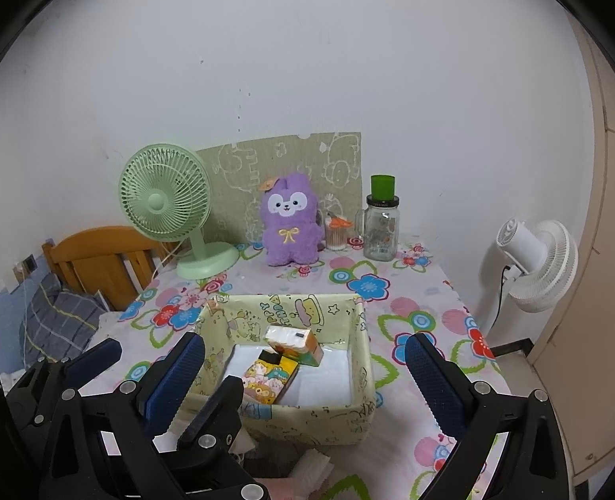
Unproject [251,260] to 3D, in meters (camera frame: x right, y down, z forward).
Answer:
(-0.138, 0.025, 0.593)

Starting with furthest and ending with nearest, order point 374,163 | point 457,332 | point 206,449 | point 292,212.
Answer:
point 374,163
point 292,212
point 457,332
point 206,449

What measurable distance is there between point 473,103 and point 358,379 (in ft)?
2.365

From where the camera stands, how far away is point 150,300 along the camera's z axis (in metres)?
0.467

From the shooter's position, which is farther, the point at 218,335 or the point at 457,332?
the point at 457,332

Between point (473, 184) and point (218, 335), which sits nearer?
point (218, 335)

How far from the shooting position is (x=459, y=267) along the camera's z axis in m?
0.691

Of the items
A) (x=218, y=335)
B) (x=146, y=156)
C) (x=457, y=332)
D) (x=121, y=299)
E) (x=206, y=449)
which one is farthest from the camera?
(x=121, y=299)

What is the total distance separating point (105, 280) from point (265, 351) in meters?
0.911

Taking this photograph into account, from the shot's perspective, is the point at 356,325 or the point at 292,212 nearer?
the point at 356,325

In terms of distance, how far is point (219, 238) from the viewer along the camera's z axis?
0.690 metres

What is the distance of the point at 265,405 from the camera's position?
16.1 cm

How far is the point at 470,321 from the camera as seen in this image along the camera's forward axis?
0.334 meters

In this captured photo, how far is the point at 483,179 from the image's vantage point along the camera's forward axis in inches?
22.05

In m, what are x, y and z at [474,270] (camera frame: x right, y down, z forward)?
(0.570, 0.062, 0.691)

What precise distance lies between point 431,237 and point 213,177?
639 millimetres

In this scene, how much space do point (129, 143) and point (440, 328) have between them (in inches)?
36.00

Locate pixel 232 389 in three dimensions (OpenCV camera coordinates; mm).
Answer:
(-35, 65, 97)

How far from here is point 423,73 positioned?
45.3cm

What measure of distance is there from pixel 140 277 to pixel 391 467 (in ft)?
2.990

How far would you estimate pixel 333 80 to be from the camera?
48.8 centimetres

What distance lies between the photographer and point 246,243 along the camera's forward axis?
2.233 feet

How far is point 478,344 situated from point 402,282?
199 mm
